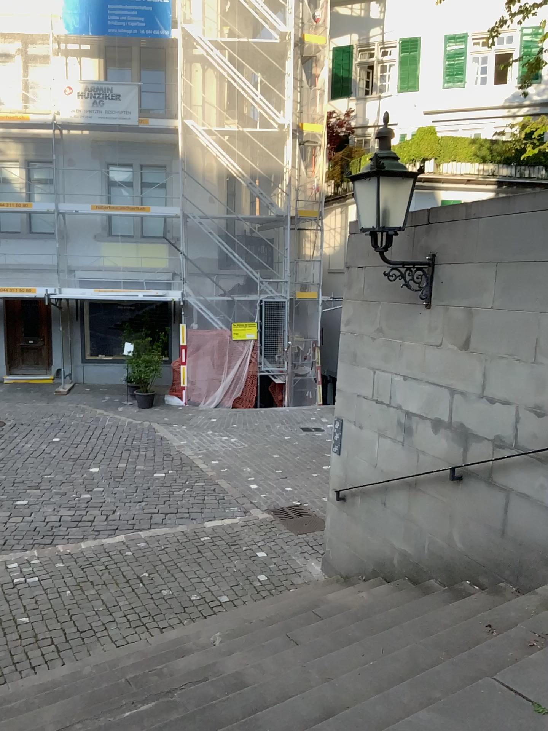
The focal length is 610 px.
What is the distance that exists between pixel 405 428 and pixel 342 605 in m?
1.49

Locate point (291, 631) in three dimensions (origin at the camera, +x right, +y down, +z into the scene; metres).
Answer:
(0.12, 1.72, 3.84)

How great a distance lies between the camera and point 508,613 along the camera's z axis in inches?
128

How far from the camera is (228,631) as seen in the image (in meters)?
4.25

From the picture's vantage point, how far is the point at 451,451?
4402mm

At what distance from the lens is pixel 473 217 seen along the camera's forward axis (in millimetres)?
4152

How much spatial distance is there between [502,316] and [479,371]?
1.37 ft

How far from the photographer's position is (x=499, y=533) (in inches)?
156

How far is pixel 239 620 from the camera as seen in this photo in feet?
14.9

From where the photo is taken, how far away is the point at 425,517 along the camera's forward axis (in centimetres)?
465

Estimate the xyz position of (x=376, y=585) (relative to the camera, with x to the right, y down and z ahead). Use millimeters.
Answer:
(793, 1739, 4664)

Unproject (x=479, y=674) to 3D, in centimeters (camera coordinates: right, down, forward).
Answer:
(81, 124, 239)

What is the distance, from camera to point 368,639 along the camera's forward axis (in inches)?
128

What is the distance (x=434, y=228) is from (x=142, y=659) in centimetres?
364

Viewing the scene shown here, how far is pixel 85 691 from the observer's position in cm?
357
